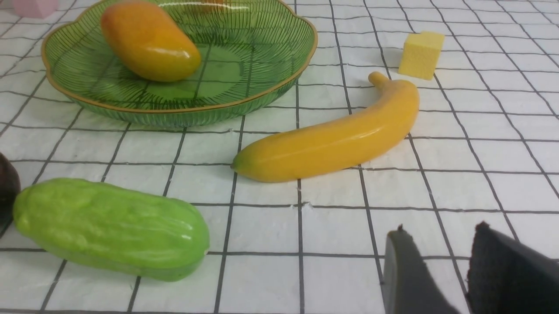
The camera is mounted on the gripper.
Is the spot at <158, 151> less than 0.7 m from the camera?
=> Yes.
Is the spot at <363, 182> less than 0.7 m from the camera?
=> Yes.
Is the spot at <209, 62> less than 0.19 m from the camera?
=> No.
Is the spot at <284, 59> less than 0.9 m from the camera?
=> Yes.
Is the spot at <325, 224> less than 0.7 m from the camera?
=> Yes.
Is the spot at <350, 294> less than 0.45 m from the camera?
=> Yes.
Straight-line distance, the spot at <468, 148> to the spot at <350, 294>? I need it in meters.
=> 0.18
please estimate depth for the spot at <468, 148>
I need it in meters.
=> 0.34
